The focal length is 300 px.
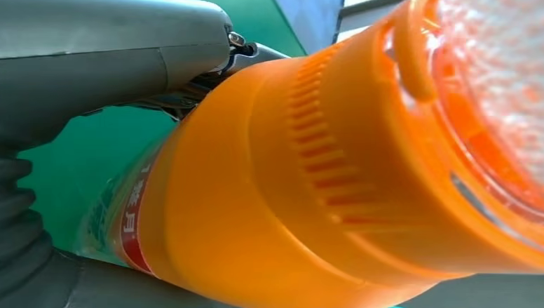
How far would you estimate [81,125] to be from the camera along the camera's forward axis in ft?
0.89

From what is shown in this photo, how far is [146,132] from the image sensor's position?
0.33 metres

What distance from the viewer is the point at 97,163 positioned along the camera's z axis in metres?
0.28

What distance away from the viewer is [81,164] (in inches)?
10.60

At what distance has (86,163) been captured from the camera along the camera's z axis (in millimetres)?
273

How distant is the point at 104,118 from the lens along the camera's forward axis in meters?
0.29

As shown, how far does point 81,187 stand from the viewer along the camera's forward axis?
0.879ft
